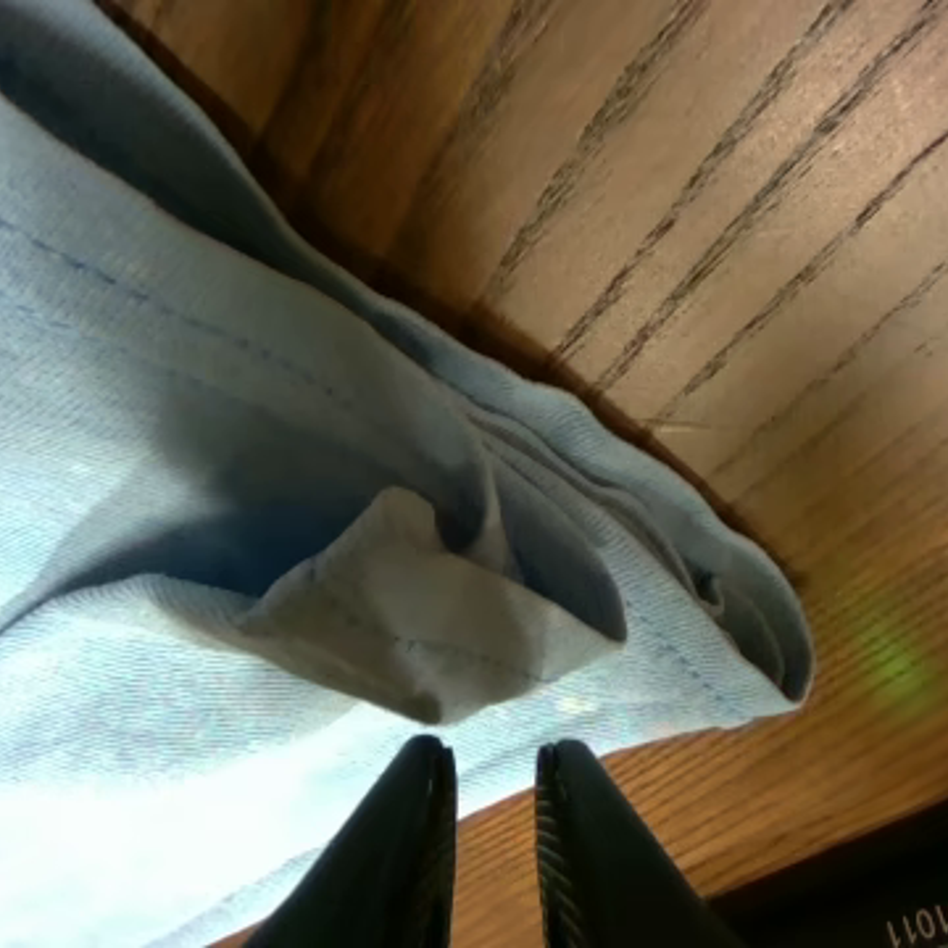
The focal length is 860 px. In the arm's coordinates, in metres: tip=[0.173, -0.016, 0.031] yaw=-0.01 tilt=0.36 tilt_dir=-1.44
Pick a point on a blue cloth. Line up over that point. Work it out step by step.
Blue cloth: pixel (127, 530)
Going straight down, the gripper lands at: (483, 607)
Error right in the picture ~ -0.047 m
Error up in the picture ~ 0.005 m
Picture right, in the arm's axes = (cos(yaw), sin(yaw)) = (cos(-0.01), sin(-0.01)) = (1.000, -0.010)
Picture up, in the arm's axes = (-sin(yaw), cos(yaw)) = (0.010, 1.000)
Move = error right * picture right + error up * picture up = -0.047 * (1.000, -0.010) + 0.005 * (0.010, 1.000) = (-0.047, 0.005) m
Goal = tip + move = (0.173, -0.016) + (-0.047, 0.005) = (0.126, -0.011) m
Length of the move = sqrt((-0.047)**2 + 0.005**2) = 0.047 m
Lined up to begin with (within 0.02 m)? 0.047 >= 0.02, so no
